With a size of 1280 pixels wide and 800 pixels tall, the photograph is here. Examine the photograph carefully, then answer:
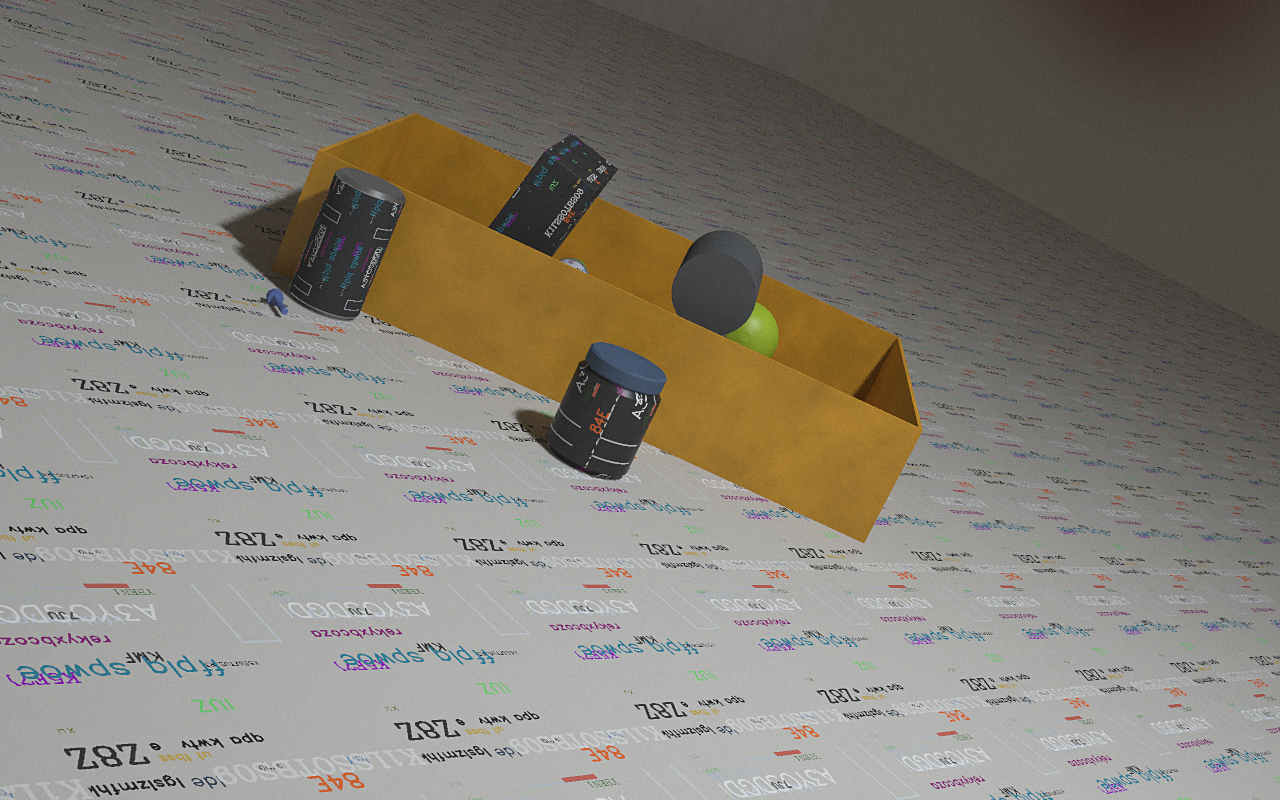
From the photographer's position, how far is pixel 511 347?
1593 millimetres

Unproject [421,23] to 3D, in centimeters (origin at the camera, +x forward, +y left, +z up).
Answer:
(366.0, 45.9, 79.1)

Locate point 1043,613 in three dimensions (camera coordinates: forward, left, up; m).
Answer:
(1.648, -0.382, -0.202)

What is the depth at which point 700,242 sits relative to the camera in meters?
1.660

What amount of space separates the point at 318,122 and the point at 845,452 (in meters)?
1.013

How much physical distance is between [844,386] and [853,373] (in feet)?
0.060

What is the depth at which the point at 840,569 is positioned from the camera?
1507 mm

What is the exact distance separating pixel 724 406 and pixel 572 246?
447 mm

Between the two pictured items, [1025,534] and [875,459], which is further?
[1025,534]

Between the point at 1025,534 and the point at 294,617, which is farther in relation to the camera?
the point at 1025,534

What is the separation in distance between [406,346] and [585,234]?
452 mm

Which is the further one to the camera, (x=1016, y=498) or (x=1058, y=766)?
(x=1016, y=498)

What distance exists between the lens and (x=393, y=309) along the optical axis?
1.594m

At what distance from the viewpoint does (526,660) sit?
3.529 feet

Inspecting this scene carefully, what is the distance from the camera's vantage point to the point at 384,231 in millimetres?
1525

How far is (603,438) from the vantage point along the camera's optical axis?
4.712 feet

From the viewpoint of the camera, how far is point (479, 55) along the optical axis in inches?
141.31

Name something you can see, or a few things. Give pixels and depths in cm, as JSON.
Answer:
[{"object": "bolt", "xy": [276, 300], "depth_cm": 149.0}, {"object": "can", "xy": [347, 244], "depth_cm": 151.4}]
